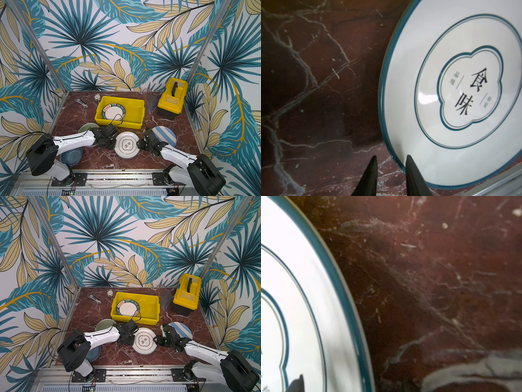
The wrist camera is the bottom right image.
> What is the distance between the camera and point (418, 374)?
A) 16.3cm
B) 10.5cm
B
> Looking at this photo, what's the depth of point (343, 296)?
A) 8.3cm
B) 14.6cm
A
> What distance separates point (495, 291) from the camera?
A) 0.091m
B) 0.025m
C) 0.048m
A
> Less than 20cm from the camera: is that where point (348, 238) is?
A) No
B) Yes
B
